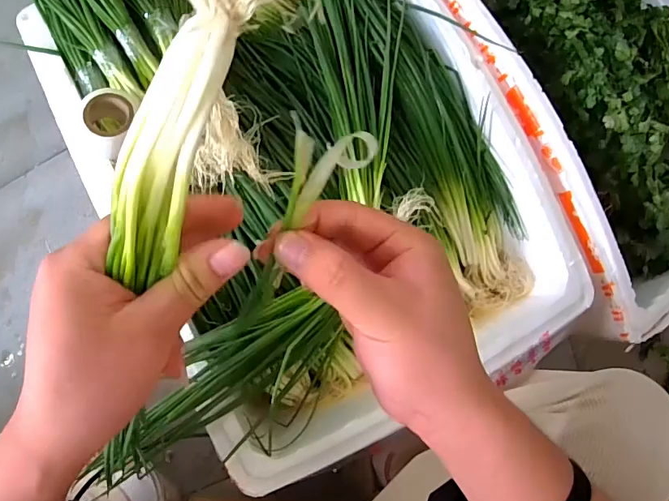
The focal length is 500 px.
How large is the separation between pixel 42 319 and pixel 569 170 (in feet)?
1.800

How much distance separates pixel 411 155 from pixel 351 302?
37.4 cm

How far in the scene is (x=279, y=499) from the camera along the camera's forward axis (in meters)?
0.706

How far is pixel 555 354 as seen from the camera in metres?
0.874

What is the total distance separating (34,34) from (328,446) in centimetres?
53.7

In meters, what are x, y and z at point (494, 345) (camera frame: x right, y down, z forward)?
(0.169, 0.092, 0.495)

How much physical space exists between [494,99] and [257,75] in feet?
0.871

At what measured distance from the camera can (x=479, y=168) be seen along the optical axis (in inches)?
22.54

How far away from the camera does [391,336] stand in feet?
0.738

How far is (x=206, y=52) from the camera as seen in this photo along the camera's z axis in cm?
14.4

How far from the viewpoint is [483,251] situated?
23.74 inches

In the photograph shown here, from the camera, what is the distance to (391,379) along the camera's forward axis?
0.757 feet

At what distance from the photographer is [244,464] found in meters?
0.438

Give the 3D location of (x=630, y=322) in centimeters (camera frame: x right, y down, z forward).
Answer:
(37.6, 7.3, 54.4)

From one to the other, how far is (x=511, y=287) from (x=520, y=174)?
141mm

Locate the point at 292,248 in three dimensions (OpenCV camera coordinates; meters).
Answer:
(-0.019, -0.001, 0.228)

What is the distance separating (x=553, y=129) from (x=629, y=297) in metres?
0.217

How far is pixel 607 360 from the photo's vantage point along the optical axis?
876 millimetres
